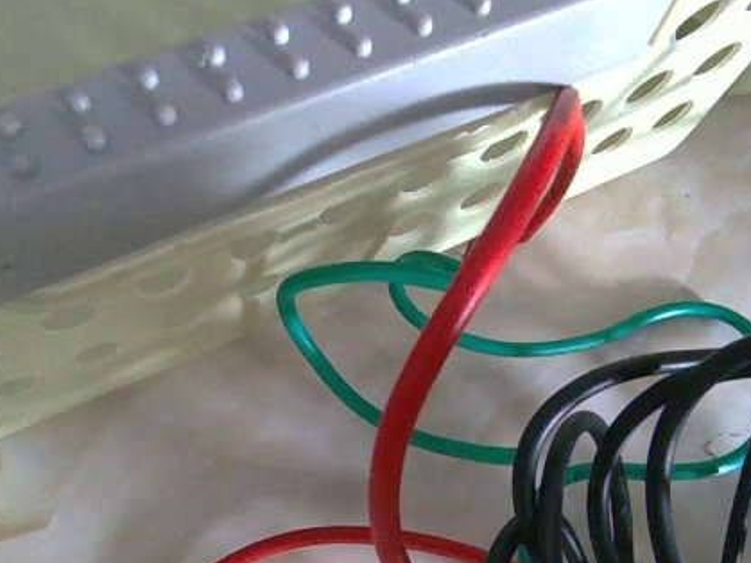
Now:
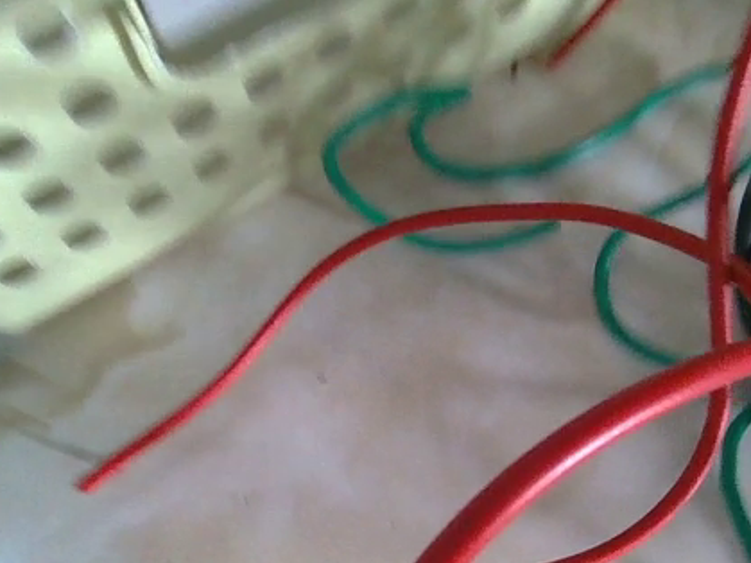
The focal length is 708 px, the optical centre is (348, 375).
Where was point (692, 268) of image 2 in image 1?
hidden
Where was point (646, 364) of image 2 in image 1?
out of view
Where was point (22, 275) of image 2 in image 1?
out of view
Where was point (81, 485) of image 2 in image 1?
out of view
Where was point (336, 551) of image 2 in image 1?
out of view
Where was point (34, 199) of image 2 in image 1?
out of view
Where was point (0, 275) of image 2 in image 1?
out of view
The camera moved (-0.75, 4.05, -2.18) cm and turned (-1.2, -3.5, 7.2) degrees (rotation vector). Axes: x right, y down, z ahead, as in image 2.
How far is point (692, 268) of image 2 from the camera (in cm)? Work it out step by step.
Same point in image 1: hidden, so can't triangulate
Depth ≈ 15.6 cm
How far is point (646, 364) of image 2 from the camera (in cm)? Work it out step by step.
Same point in image 1: out of view, so can't triangulate
Depth ≈ 15.0 cm
